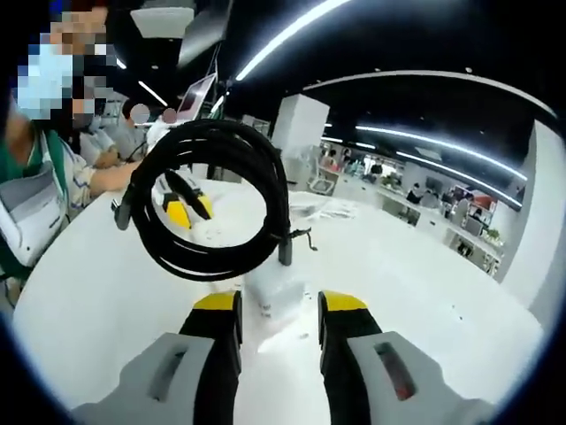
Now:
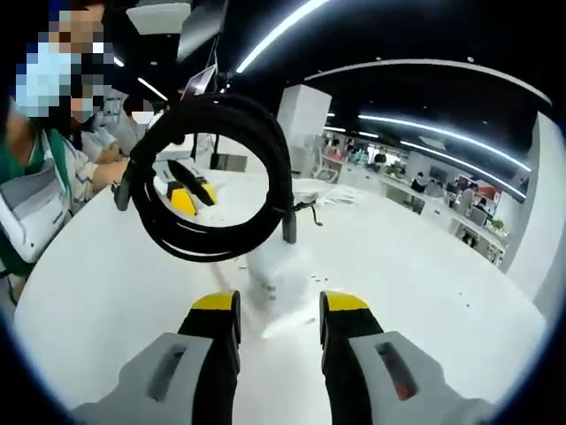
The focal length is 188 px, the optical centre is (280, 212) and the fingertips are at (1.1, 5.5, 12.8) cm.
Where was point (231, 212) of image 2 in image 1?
[227, 226]
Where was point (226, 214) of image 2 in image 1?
[223, 228]
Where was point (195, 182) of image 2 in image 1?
[192, 195]
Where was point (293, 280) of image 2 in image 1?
[287, 299]
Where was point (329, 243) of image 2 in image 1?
[325, 258]
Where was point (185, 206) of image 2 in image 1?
[181, 220]
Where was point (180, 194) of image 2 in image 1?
[176, 206]
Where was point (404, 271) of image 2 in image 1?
[398, 285]
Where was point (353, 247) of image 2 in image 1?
[348, 262]
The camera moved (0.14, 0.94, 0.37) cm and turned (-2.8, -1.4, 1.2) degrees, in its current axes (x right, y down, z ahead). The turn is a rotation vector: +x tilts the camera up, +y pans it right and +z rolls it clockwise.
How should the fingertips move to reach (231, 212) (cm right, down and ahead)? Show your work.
Same point in image 1: (227, 226)
Lens distortion: small
Without the rotation = (227, 226) rotated by (2.8, 1.4, -1.2) degrees = (232, 218)
Parallax in y = 218 − 212 = 6 px, too small to triangulate
Depth by eye ≈ 33.0 cm
Right of the camera ≈ -8.9 cm
Down from the camera ≈ 0.1 cm
From the fingertips = (right, down, depth) − fingertips = (-8.9, 0.1, 33.0) − (1.1, 5.5, 12.8) = (-10.0, -5.4, 20.2) cm
Between the fingers? no
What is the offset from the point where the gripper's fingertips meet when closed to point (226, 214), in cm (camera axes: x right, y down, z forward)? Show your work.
Same point in image 1: (223, 228)
Lens distortion: small
Without the rotation = (223, 228) rotated by (2.8, 1.4, -1.2) degrees = (228, 220)
Parallax in y = 220 − 214 = 6 px, too small to triangulate
Depth by eye ≈ 32.0 cm
Right of the camera ≈ -9.4 cm
Down from the camera ≈ 0.4 cm
From the fingertips = (right, down, depth) − fingertips = (-9.4, 0.4, 32.0) − (1.1, 5.5, 12.8) = (-10.5, -5.1, 19.2) cm
Between the fingers? no
